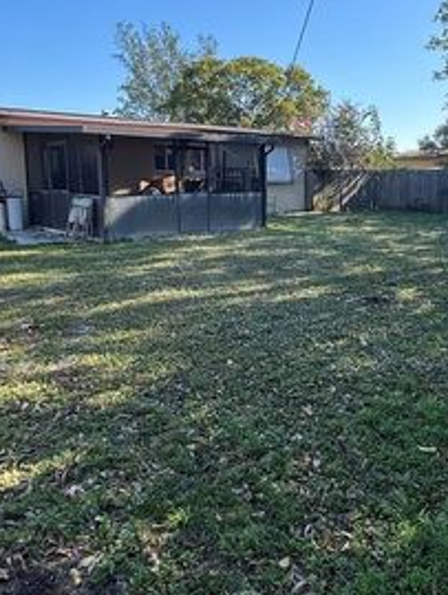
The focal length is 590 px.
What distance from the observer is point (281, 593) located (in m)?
2.30

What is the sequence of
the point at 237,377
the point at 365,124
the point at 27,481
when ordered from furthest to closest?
the point at 365,124
the point at 237,377
the point at 27,481

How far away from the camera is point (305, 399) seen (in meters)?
4.02

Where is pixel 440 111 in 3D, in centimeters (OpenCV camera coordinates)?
(857, -740, 2210)

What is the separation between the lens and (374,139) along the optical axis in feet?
76.5

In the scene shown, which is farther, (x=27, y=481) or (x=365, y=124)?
(x=365, y=124)

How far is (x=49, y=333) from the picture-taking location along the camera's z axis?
19.0 ft

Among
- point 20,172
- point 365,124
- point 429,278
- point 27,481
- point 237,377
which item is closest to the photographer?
point 27,481

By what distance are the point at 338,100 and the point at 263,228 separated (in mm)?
12074

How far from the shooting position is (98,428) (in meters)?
3.77

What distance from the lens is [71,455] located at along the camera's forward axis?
346 cm

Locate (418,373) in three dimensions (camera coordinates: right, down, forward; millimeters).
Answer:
(1475, 557, 4342)

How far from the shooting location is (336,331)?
5.51 m

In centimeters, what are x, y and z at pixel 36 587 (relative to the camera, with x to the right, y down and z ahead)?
(-72, 113, 246)

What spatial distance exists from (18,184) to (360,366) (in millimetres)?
12314

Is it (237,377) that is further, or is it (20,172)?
(20,172)

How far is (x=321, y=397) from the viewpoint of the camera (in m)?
4.03

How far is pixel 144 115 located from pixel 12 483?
30.0m

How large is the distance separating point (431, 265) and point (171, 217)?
616 centimetres

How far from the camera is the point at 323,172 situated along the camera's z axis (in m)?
20.2

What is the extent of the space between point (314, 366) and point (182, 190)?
10.2 meters

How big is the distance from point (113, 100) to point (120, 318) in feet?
92.4

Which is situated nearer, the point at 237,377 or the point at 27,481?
the point at 27,481
